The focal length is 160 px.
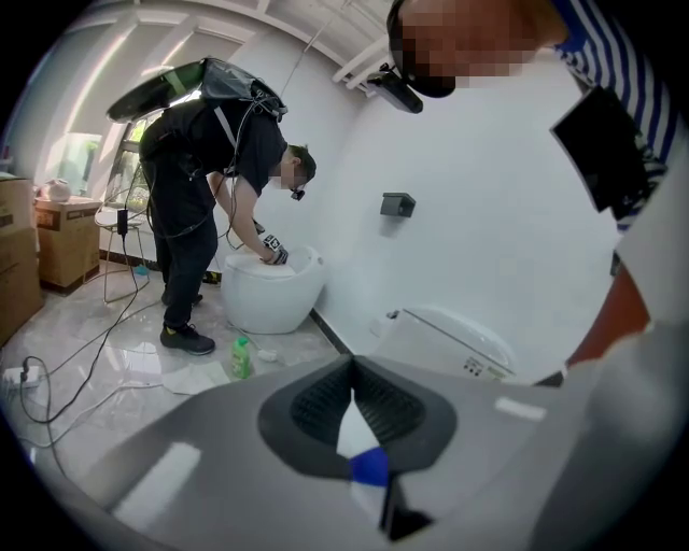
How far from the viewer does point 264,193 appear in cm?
137.6

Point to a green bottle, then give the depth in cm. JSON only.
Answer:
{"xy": [242, 356], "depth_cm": 59.5}

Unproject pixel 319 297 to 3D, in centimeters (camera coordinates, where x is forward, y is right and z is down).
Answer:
(144.7, -25.5, 21.4)

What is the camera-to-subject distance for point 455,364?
0.34 metres

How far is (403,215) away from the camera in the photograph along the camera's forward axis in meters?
0.90

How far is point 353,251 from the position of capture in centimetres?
120.2

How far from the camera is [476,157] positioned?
61.1cm

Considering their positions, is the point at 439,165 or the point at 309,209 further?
the point at 309,209

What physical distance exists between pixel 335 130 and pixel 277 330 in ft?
6.94

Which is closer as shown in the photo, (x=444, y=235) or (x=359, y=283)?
(x=444, y=235)

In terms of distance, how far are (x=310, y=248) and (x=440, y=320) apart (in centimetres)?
98.4

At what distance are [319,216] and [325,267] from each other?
0.78 m

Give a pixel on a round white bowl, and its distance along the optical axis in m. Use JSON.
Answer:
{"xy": [271, 290], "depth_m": 0.899}

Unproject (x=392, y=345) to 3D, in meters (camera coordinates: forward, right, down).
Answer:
(0.482, 0.143, 0.229)

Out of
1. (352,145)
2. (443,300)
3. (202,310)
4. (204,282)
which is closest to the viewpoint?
(443,300)

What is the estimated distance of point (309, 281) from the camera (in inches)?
40.92

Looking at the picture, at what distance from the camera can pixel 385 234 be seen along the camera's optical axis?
1006 millimetres

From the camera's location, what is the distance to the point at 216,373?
0.57m

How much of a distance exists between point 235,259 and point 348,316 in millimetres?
845
